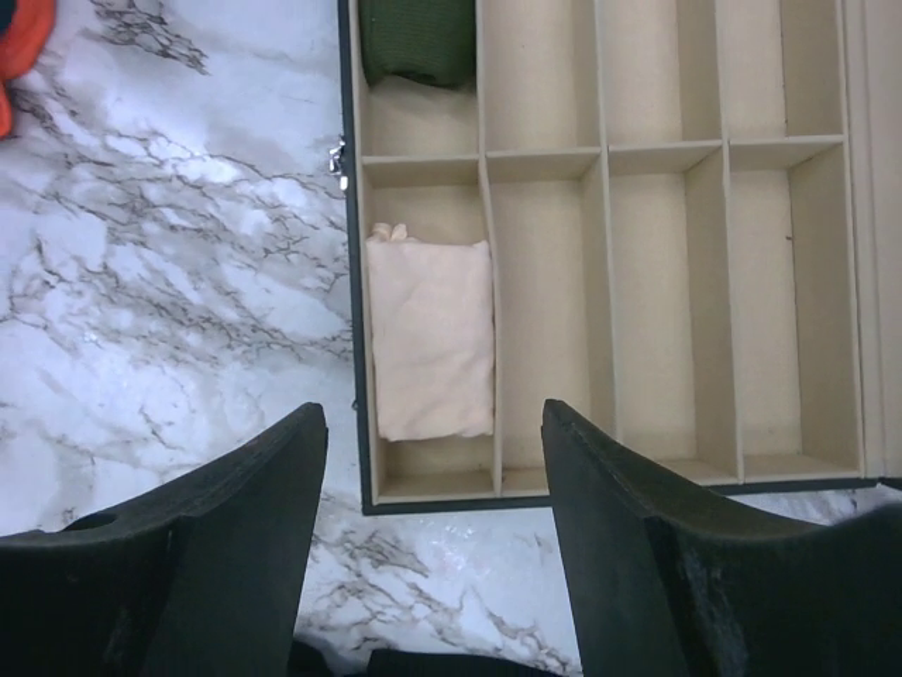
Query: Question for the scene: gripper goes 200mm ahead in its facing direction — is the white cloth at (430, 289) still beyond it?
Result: No
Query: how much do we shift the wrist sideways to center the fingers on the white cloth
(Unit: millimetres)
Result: 4 left
